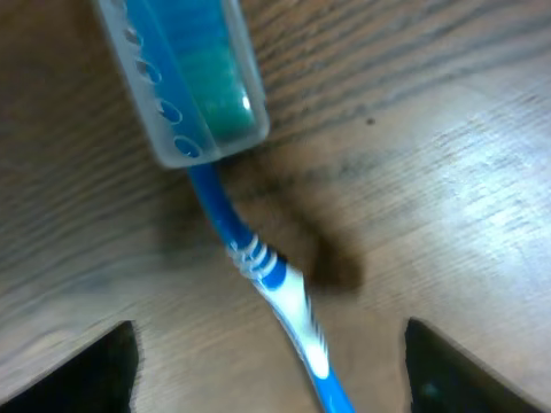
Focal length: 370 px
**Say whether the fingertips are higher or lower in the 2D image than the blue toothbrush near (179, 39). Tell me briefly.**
In the 2D image, the fingertips appear lower than the blue toothbrush near (179, 39).

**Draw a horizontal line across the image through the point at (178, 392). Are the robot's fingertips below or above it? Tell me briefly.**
The robot's fingertips appear above the point at (178, 392) in the image.

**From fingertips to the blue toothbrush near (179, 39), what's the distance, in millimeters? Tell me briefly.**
The gap from the gripper tips to the blue toothbrush near (179, 39) is around 72 millimeters.

